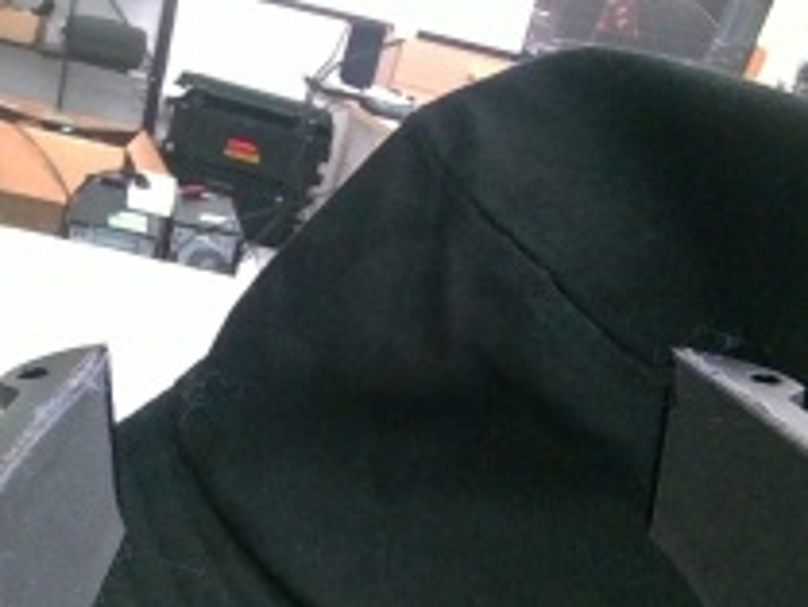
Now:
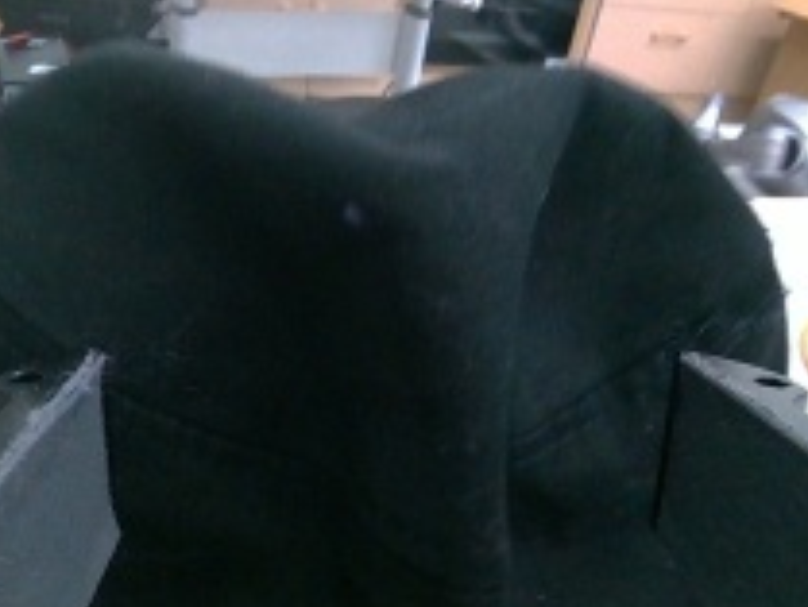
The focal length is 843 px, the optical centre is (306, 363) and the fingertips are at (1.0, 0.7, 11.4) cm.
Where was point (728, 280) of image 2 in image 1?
out of view
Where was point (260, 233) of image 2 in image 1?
[723, 176]
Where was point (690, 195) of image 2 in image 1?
out of view
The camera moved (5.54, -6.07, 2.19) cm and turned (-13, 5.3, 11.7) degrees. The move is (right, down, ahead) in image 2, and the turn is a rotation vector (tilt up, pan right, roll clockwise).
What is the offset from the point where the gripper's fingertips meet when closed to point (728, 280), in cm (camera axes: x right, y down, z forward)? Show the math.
Same point in image 1: out of view, so can't triangulate
Estimated depth ≈ 14.7 cm
Right of the camera = (x - centre x) * depth / focal length = (728 - 306) * 14.7 / 843 = 7.4 cm
Down from the camera = (y - centre y) * depth / focal length = (280 - 363) * 14.7 / 843 = -1.4 cm
Offset = (right, down, depth) - fingertips = (7.4, -1.4, 14.7) - (1.0, 0.7, 11.4) = (6.4, -2.1, 3.3) cm
Would closing now pinch that exact spot? no
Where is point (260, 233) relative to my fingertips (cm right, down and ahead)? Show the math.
Same point in image 1: (723, 176)
Lens distortion: small
With the camera's turn undone = (723, 176) rotated by (13, -5.3, -11.7) degrees = (595, -106)
Shift in y = -106 - 233 = -339 px
Pixels from centre = -106 - 363 = -469 px
Depth = (focal length * move down - pixels from centre * move ahead) / shift = (843 * (-6.07) - (-469) * 2.19) / (-339) = (-5117.01 - (-1027.11)) / (-339) = -4089.9 / (-339) = 12.1 cm
Right of the camera = (x - centre x) * depth / focal length = (260 - 306) * 12.1 / 843 = -0.7 cm
Down from the camera = (y - centre y) * depth / focal length = (233 - 363) * 12.1 / 843 = -1.9 cm
Offset = (right, down, depth) - fingertips = (-0.7, -1.9, 12.1) - (1.0, 0.7, 11.4) = (-1.7, -2.6, 0.7) cm
Would closing now pinch that exact spot? no
